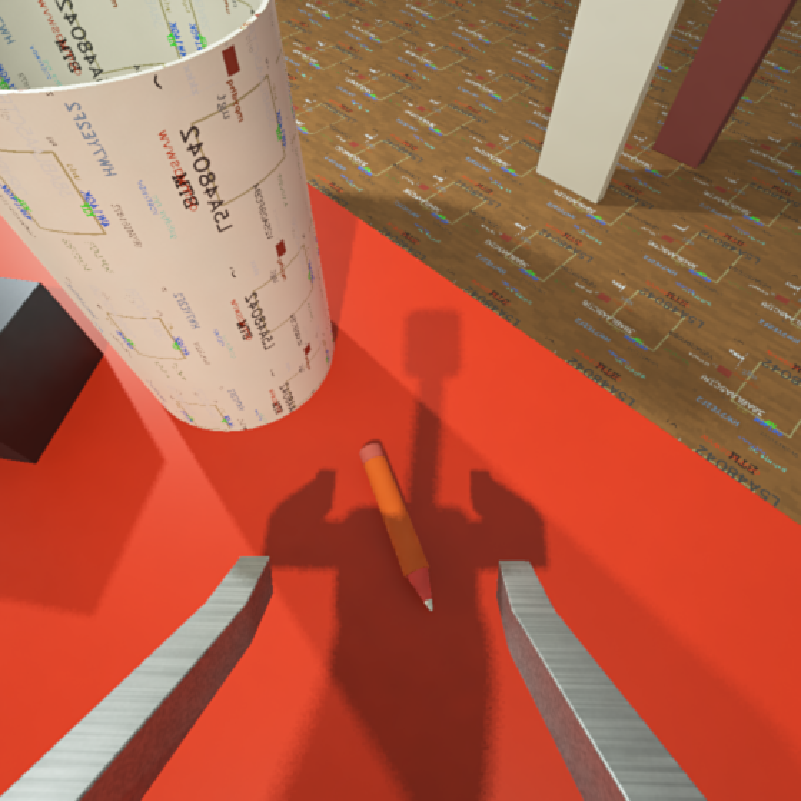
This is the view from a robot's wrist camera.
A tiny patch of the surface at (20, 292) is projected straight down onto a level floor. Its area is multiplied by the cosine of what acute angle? Around 1°
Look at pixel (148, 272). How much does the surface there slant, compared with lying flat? Around 90°
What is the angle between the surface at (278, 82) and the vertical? Around 1°
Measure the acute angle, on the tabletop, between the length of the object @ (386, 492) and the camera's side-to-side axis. Around 69°
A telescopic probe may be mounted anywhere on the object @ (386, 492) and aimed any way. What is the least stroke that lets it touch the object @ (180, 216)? Around 49 millimeters
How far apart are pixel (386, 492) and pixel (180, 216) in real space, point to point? Around 149 millimeters
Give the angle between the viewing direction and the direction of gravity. Around 32°
